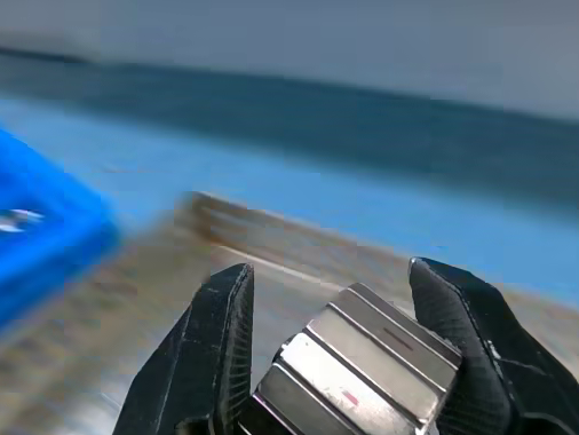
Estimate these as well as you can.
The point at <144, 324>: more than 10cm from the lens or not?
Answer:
Yes
